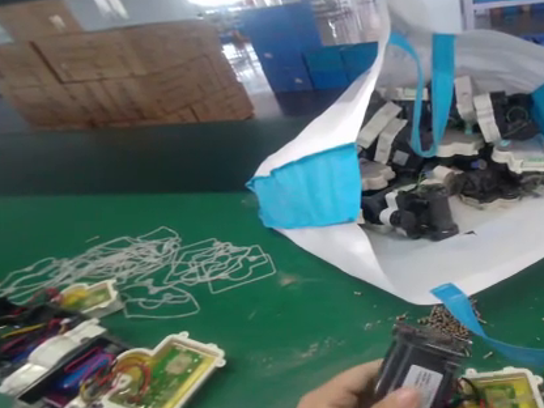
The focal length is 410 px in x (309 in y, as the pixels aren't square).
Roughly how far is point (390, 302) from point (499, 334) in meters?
0.123

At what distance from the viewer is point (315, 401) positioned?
0.835 ft

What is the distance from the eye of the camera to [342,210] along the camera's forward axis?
1.219ft

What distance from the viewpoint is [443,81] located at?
1.326ft

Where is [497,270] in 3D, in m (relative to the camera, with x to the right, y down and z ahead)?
(0.206, 0.085, 0.349)

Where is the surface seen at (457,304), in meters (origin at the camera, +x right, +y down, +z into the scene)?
(0.155, 0.116, 0.330)

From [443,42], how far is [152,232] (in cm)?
59.7

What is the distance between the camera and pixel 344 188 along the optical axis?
1.217ft

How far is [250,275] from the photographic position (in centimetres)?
58.0

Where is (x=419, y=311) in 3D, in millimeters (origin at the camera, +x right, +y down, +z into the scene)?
(151, 152, 416)

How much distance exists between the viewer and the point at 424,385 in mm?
233

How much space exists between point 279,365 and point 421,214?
0.276m

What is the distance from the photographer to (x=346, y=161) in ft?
1.191

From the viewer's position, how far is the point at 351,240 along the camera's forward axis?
362 millimetres

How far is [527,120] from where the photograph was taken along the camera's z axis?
0.464 meters
